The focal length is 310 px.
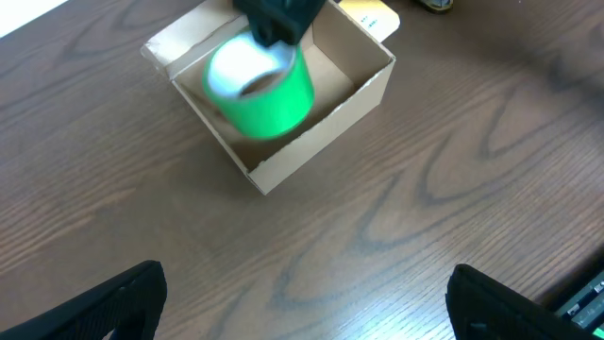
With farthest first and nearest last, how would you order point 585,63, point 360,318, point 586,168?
point 585,63, point 586,168, point 360,318

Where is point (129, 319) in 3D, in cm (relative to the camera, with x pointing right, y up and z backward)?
(-4.6, -3.9, -8.0)

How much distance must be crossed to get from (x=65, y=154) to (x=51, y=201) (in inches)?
2.54

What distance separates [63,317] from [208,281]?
31.9cm

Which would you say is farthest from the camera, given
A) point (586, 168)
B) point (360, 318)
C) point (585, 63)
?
point (585, 63)

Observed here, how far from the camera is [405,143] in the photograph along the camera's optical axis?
1.276 feet

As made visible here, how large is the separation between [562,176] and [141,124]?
54.1 cm

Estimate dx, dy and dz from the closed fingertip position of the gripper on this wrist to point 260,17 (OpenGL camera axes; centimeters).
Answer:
(-2.7, 12.9, -9.5)

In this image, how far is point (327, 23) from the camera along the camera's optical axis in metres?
0.362

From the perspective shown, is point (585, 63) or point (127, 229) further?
point (585, 63)

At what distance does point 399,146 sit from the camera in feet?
1.272

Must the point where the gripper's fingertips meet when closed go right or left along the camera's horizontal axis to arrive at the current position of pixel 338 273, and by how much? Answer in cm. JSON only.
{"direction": "right", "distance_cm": 4.0}

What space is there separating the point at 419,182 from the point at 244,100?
23.4 cm

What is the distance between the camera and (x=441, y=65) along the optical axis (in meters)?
0.416

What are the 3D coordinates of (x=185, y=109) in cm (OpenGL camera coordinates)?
(-16.3, 8.4, -41.9)

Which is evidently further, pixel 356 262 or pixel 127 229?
pixel 127 229

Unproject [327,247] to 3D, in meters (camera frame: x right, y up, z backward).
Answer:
(0.027, -0.091, -0.360)

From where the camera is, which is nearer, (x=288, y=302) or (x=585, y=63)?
(x=288, y=302)

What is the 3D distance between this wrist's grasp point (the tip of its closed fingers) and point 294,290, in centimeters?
27.4

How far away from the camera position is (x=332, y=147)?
1.288 ft

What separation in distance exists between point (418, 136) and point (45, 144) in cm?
50.0

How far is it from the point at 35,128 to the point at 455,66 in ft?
1.924

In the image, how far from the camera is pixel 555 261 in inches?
13.47

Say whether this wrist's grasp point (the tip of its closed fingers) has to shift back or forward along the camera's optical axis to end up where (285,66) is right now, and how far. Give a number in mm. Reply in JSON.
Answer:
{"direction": "forward", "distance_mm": 161}

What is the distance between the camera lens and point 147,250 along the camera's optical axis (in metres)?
0.369

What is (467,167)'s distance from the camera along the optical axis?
37.6 centimetres

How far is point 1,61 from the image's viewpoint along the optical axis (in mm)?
457
